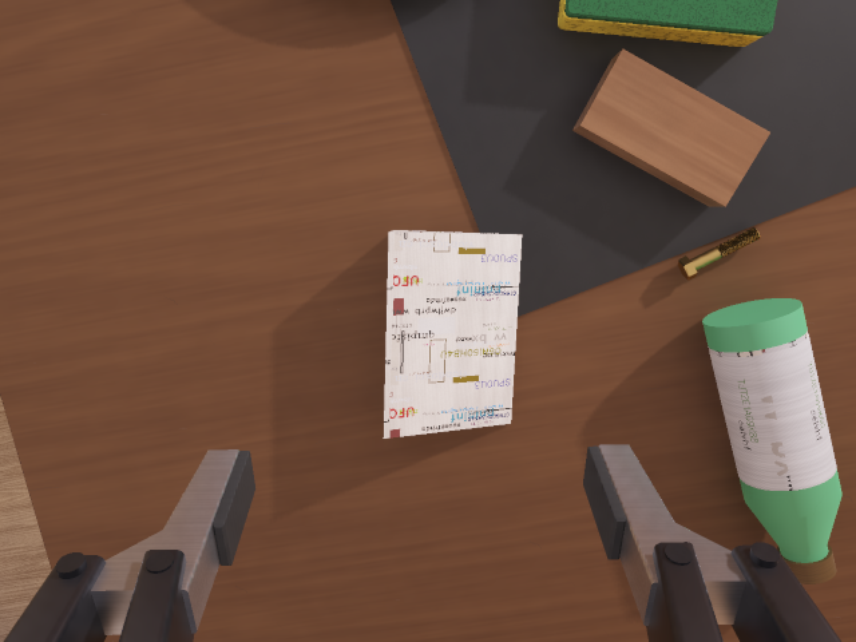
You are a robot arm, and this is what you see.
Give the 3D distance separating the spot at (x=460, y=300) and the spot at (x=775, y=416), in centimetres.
18.6
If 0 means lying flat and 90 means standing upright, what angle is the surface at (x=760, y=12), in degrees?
0
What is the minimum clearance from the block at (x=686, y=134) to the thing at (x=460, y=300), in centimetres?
6.7
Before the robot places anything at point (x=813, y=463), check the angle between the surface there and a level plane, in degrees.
13
